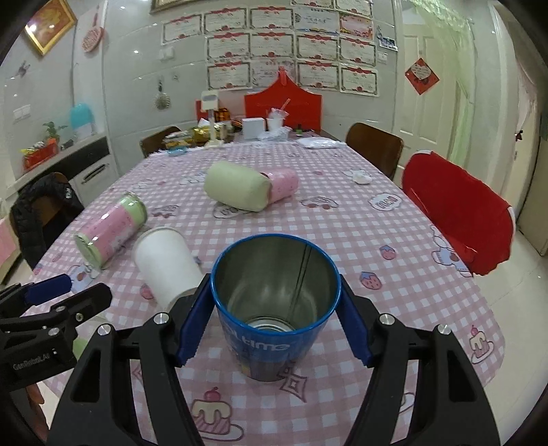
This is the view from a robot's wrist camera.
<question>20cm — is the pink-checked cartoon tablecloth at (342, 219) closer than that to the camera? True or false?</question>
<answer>false</answer>
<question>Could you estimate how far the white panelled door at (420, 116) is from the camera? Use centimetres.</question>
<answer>157.5cm</answer>
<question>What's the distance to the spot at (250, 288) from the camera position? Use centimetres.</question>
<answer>14.2cm</answer>
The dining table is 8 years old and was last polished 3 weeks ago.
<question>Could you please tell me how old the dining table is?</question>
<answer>The dining table is 8 years old.</answer>
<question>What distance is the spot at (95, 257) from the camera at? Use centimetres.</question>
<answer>22.5cm</answer>
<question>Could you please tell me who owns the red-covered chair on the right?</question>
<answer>I can't tell from the photo.</answer>
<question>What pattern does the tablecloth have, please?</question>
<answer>Checks with cartoon-like figures.</answer>
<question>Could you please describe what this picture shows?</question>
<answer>A black gripper is over a covered dining table with several cups lying on it, in a room with chairs around the table and framed pictures on the far wall.</answer>
